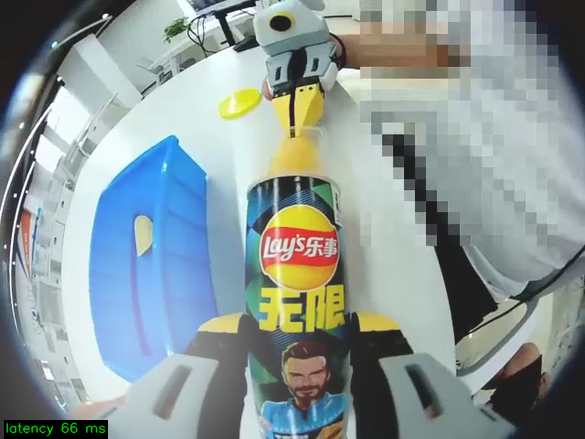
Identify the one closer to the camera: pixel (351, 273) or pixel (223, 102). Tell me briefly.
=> Pixel (351, 273), I think.
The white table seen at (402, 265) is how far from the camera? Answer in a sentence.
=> I'd estimate 14.4 centimeters.
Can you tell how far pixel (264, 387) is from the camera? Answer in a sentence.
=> Pixel (264, 387) sits about 7.3 centimeters away.
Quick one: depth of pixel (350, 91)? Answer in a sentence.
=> That's 22.1 centimeters.
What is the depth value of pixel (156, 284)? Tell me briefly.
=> Somewhere near 9.6 centimeters.
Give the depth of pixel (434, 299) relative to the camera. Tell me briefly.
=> Close to 12.8 centimeters.
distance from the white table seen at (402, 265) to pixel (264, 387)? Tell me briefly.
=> Roughly 13.7 centimeters.
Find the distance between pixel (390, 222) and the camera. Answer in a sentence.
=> It's roughly 15.7 centimeters from the lens.
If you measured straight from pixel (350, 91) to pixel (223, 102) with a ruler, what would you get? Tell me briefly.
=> Roughly 20.1 centimeters in a straight line.
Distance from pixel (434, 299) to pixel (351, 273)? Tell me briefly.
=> Looks like 8.3 centimeters.
